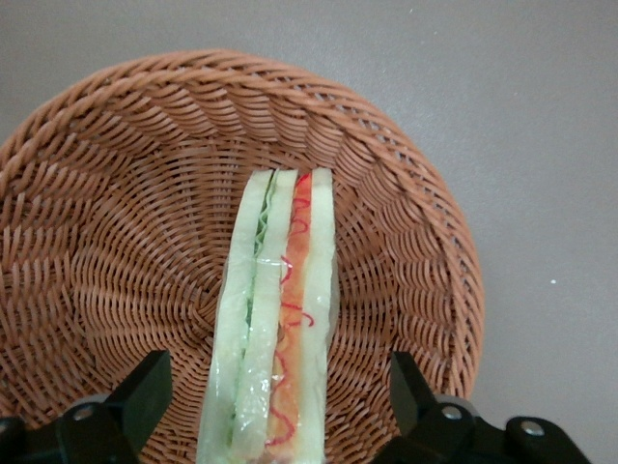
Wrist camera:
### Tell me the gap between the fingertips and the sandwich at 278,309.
Around 0.021 metres

